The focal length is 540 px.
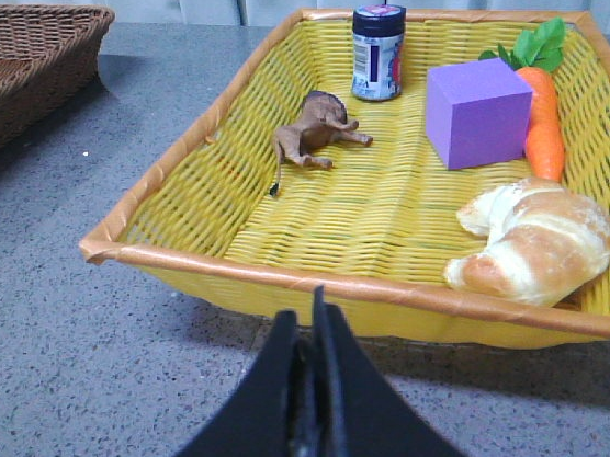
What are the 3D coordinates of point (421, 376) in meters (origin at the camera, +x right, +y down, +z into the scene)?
(0.062, 0.078, 0.291)

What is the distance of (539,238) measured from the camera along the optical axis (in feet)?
0.91

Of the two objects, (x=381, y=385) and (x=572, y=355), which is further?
(x=572, y=355)

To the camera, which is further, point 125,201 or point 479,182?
point 479,182

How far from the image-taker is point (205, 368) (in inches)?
11.88

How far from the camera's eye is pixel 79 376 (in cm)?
30.2

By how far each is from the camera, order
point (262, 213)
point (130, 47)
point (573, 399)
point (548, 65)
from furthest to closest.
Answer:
point (130, 47)
point (548, 65)
point (262, 213)
point (573, 399)

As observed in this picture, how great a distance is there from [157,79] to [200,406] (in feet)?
1.40

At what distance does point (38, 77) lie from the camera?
48.8cm

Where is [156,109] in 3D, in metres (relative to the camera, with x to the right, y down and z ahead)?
(-0.153, -0.123, 0.549)

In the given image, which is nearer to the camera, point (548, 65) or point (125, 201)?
point (125, 201)

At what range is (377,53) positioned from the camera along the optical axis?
47.5cm

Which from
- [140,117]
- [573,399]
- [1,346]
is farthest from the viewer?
[140,117]

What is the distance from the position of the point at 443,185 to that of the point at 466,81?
0.261ft

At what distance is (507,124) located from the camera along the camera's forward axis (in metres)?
0.40

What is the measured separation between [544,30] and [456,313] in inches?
13.96

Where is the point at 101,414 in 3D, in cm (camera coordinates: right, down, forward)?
(-10.4, 9.5, 28.3)

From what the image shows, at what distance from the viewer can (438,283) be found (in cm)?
32.7

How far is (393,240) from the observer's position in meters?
0.35

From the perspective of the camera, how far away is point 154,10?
74.1cm

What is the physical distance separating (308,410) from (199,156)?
0.943 feet

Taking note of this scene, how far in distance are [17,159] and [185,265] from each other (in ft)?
1.03

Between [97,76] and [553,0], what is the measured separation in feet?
1.76
